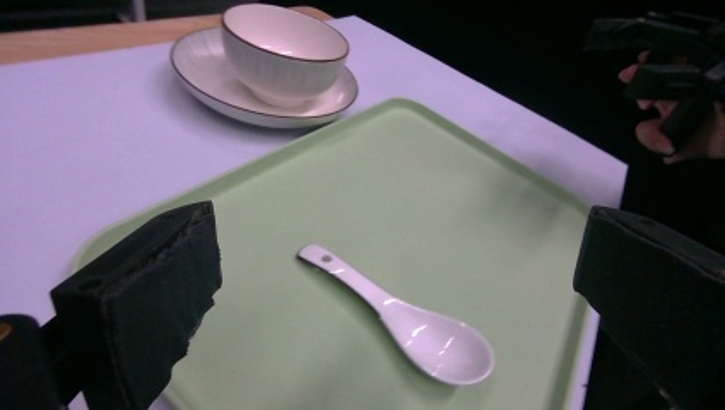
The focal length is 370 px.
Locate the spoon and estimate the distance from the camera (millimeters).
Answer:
(402, 318), 225 millimeters

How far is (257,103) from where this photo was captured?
358 millimetres

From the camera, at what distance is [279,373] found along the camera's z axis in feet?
0.631

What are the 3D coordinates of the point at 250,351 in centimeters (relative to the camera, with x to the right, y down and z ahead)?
(-5.9, 7.7, 19.6)

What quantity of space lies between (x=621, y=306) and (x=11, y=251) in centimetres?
27.4

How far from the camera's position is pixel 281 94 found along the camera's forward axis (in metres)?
0.333

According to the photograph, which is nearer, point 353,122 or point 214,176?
point 214,176

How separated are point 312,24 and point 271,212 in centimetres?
22.3

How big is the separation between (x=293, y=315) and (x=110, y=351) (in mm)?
168

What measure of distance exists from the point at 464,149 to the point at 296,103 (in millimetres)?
192

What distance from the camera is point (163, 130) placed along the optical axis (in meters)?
0.305

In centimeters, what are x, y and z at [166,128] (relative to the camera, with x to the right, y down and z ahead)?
(-16.3, -6.4, 30.8)

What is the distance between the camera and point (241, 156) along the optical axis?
0.309m

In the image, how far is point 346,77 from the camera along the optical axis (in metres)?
0.411

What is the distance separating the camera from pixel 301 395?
18.8 centimetres

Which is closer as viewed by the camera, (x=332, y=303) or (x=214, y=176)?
(x=332, y=303)

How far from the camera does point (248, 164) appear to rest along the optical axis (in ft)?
0.927
